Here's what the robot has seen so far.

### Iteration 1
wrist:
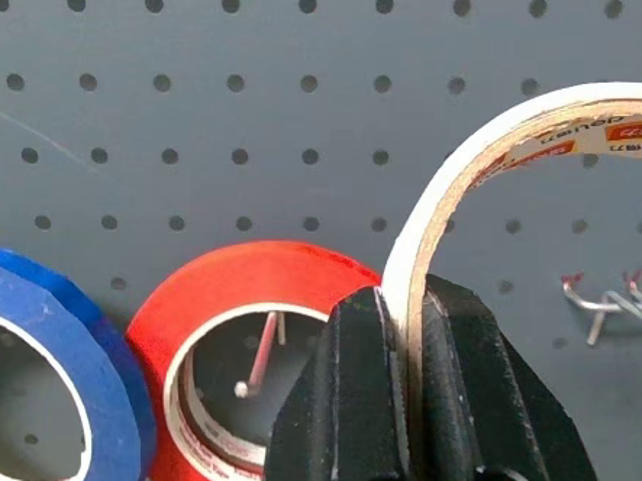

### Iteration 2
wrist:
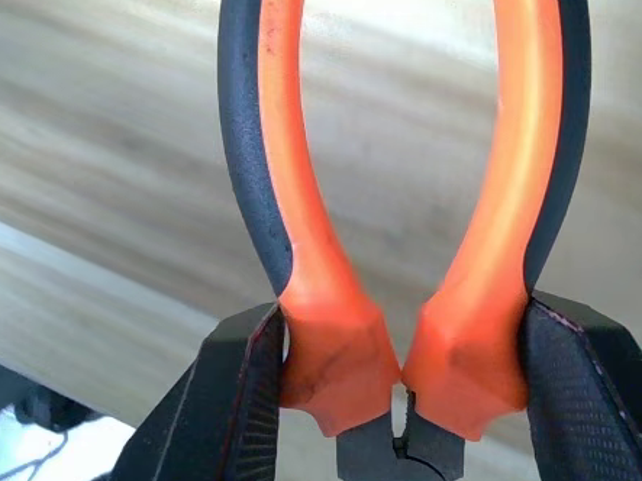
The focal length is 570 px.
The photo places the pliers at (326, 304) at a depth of nine centimetres.
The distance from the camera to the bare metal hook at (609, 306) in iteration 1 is nineteen centimetres.
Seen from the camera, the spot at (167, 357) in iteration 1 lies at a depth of nineteen centimetres.
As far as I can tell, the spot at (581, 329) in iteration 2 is seven centimetres from the camera.
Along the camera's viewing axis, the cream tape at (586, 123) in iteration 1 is nine centimetres out.
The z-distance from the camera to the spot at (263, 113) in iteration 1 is nineteen centimetres.
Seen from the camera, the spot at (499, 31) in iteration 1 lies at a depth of eighteen centimetres.
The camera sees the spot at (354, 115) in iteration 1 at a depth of nineteen centimetres.
